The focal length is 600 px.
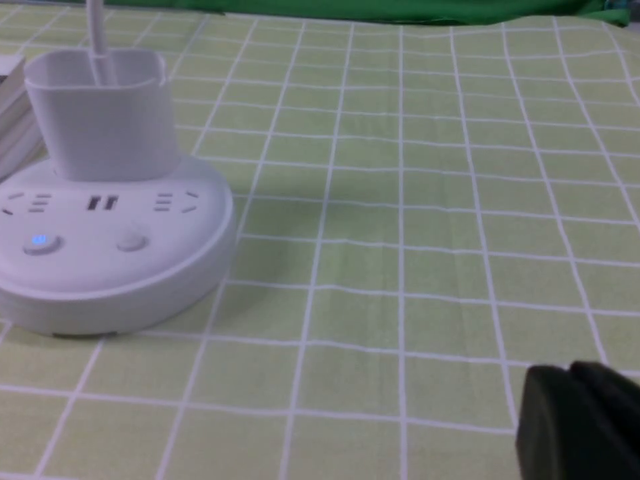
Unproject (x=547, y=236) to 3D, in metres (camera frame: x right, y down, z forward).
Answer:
(0.138, -0.002, 0.363)

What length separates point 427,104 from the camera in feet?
1.612

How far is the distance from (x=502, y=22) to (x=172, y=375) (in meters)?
0.498

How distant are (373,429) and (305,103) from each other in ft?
0.996

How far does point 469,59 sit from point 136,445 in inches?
17.63

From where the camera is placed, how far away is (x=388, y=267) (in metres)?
0.340

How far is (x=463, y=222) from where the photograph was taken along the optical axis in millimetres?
373

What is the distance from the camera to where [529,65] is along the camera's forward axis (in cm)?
54.6

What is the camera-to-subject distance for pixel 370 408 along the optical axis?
0.268 m

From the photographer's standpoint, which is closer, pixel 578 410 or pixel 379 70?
pixel 578 410

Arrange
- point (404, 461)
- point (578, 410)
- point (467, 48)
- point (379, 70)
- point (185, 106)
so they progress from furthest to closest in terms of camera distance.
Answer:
point (467, 48), point (379, 70), point (185, 106), point (404, 461), point (578, 410)

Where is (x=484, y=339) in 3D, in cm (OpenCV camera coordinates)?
(8.2, 5.0, 29.9)

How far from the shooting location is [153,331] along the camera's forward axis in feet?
0.993

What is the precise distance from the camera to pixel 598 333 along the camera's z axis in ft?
0.994

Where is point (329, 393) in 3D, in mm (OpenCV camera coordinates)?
(4, 70, 274)

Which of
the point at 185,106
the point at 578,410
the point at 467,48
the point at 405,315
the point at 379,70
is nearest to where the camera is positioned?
the point at 578,410

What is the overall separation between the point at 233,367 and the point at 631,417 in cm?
22.1

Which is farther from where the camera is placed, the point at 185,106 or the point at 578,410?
the point at 185,106

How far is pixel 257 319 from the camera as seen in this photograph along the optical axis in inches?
12.19

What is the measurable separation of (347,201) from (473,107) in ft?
0.544

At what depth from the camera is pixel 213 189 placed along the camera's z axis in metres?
0.345

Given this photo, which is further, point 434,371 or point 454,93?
point 454,93

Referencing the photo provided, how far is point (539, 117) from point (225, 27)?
32.1 cm
